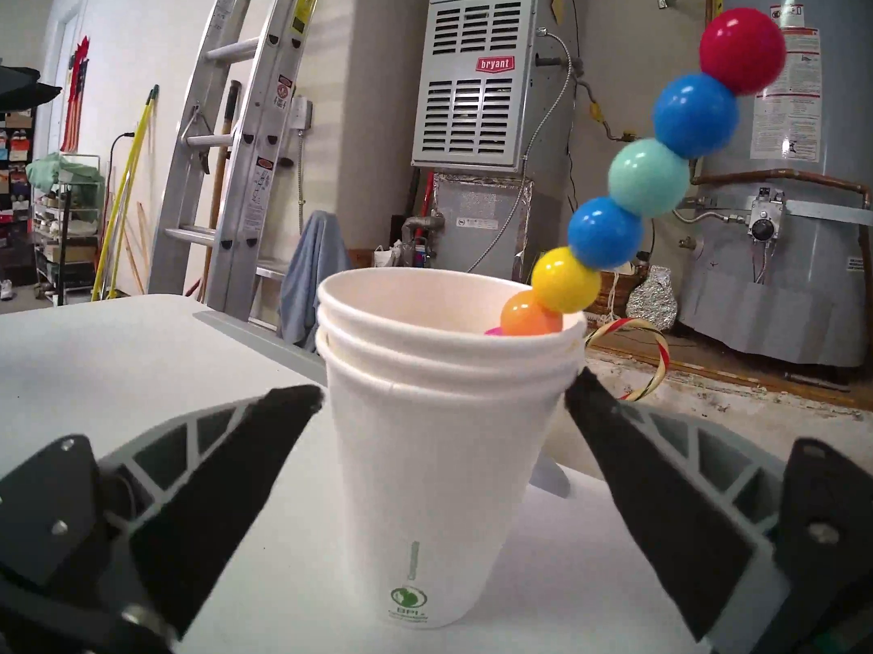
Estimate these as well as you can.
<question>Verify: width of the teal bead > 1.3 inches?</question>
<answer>Nope</answer>
